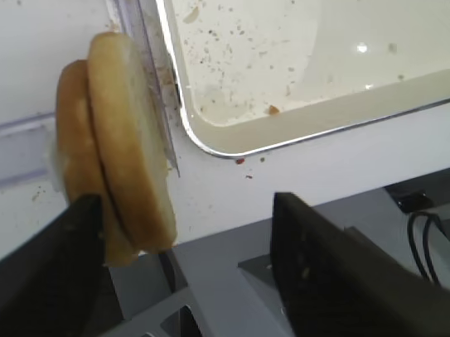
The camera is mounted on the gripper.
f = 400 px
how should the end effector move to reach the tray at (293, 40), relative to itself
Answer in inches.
Go 2.4 inches right, 1.3 inches up and 5.0 inches forward.
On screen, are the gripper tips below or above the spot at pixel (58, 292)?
The gripper tips appear above the spot at pixel (58, 292) in the 2D image.
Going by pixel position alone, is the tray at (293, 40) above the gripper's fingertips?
Yes.
